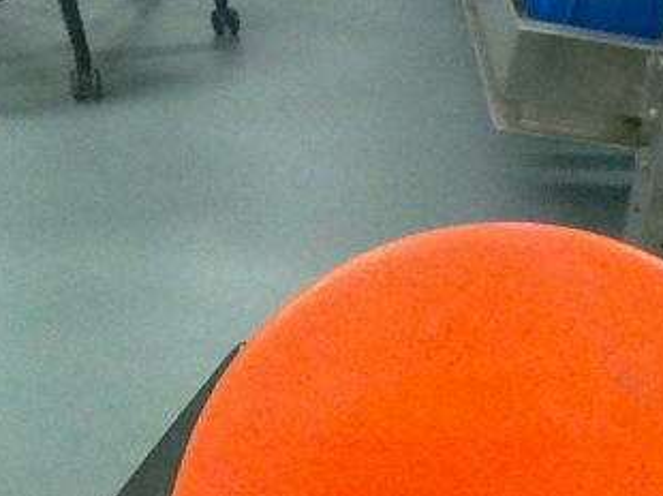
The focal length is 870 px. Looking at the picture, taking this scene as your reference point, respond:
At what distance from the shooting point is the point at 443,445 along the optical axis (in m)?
0.07

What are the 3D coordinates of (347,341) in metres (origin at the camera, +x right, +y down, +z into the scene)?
(0.001, 0.008, 0.073)

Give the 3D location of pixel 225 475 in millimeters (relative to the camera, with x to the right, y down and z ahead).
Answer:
(-8, 18, 71)

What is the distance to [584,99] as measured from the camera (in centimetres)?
79.3

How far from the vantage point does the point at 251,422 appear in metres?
0.07

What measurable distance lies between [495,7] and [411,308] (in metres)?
0.86

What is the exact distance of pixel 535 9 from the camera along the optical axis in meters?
0.81

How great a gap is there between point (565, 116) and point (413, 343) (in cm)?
79.7

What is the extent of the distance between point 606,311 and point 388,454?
0.84 inches

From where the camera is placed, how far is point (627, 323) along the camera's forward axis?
0.07 metres

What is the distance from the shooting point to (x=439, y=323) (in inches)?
2.84

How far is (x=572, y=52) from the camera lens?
764 millimetres

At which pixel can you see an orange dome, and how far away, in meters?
(540, 479), 0.067 meters

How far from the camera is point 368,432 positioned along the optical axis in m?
0.07
